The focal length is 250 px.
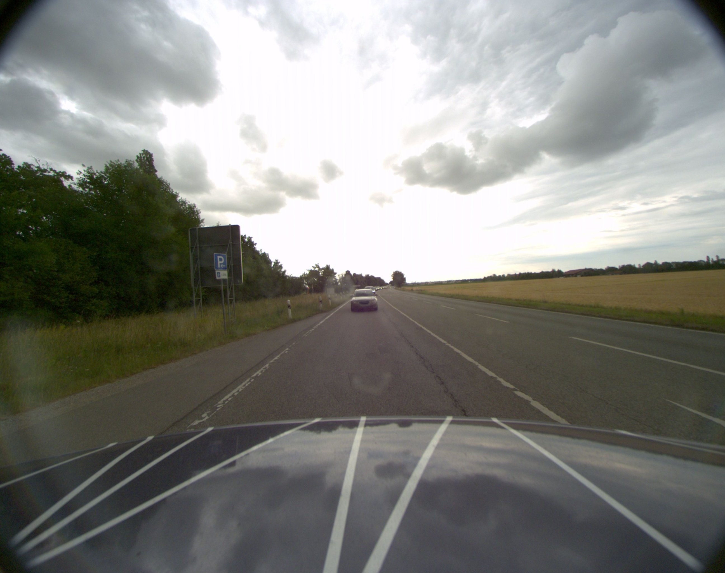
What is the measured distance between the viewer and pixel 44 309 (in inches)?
448

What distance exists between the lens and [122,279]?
565 inches

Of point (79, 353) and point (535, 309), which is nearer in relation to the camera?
point (79, 353)

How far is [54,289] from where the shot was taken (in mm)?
11086

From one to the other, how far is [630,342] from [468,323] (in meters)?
4.78

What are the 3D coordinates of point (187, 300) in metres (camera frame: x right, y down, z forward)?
(-13.54, 0.88, 19.54)

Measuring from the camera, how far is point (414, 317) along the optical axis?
13358 mm

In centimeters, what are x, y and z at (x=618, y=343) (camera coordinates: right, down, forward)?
(676, 142, 676)

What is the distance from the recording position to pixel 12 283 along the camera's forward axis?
370 inches

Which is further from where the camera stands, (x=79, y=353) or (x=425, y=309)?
(x=425, y=309)

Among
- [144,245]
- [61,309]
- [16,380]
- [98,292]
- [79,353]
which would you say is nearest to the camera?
[16,380]

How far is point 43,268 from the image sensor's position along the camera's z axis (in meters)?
10.3

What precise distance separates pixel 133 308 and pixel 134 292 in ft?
5.62

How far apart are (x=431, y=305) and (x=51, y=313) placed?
862 inches

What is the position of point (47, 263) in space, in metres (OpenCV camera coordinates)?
(-12.98, -1.07, 10.44)

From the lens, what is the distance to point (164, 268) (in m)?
15.9

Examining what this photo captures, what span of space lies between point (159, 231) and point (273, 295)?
2110 cm

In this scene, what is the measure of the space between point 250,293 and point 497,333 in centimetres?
2754

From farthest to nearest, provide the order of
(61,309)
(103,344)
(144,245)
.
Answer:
1. (144,245)
2. (61,309)
3. (103,344)

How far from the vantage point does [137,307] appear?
14.6 metres

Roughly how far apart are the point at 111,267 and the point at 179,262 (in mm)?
3548

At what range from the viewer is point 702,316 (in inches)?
397
